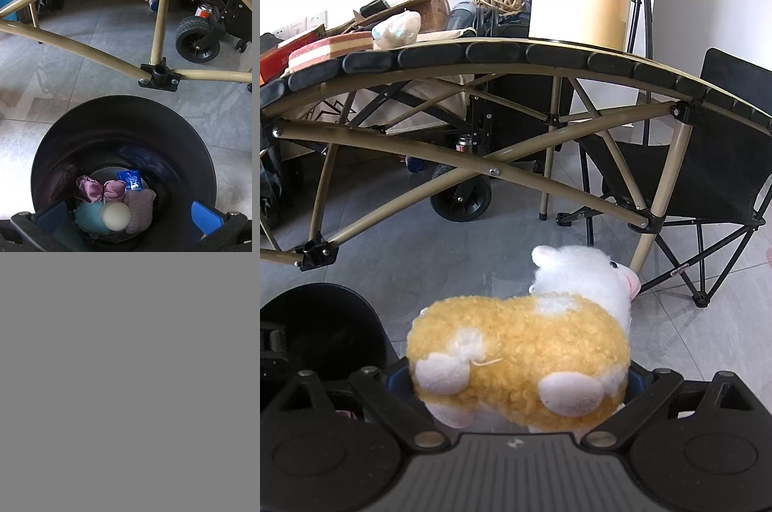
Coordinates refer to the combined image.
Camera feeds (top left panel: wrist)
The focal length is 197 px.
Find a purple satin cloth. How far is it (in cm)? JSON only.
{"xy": [100, 188], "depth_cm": 41.3}
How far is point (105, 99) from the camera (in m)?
0.24
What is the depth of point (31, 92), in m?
0.55
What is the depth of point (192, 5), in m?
0.80
